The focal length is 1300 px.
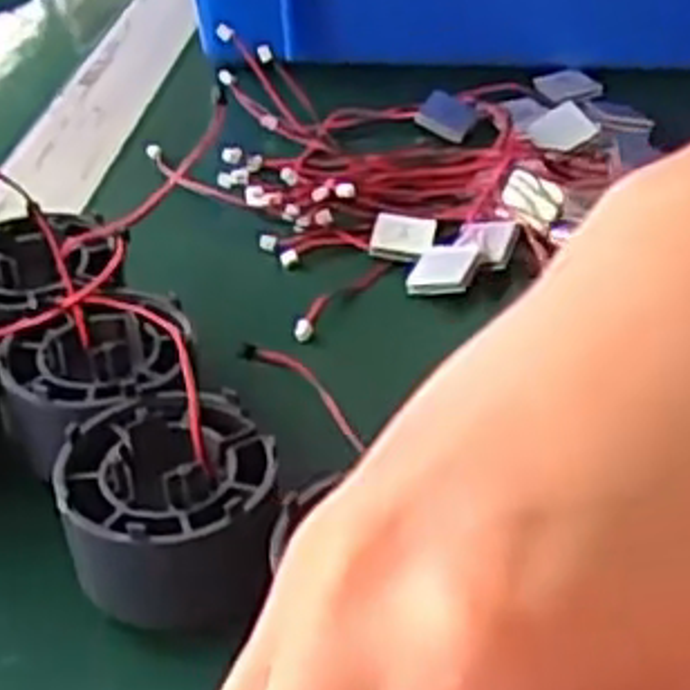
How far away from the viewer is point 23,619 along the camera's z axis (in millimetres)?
317

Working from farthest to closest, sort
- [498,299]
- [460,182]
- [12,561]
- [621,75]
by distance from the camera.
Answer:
[621,75] > [460,182] > [498,299] > [12,561]

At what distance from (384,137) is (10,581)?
0.807ft

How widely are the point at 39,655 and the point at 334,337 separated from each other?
144mm

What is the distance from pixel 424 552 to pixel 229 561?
0.155 m

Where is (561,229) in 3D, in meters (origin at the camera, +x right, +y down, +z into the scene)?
(0.071, -0.038, 0.431)

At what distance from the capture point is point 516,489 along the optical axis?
166 millimetres

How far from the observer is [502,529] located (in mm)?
160

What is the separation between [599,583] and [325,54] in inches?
16.57

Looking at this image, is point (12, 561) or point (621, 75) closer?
point (12, 561)

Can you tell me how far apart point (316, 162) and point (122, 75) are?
133 millimetres

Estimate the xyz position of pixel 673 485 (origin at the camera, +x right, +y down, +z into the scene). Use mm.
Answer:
(41, 18, 165)

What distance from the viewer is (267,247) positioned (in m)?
0.446

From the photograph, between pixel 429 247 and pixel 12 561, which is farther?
pixel 429 247

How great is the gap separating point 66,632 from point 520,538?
0.183 m

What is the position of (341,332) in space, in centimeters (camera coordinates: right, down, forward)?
(-0.1, -0.4, 41.0)

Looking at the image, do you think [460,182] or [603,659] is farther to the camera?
[460,182]

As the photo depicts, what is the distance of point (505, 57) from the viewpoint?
54.0 centimetres

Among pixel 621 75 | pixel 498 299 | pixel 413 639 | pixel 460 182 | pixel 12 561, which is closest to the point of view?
pixel 413 639

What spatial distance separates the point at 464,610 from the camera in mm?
152

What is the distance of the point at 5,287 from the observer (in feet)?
1.221

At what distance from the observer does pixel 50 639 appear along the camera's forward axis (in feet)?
1.021

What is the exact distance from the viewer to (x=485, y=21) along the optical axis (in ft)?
1.729
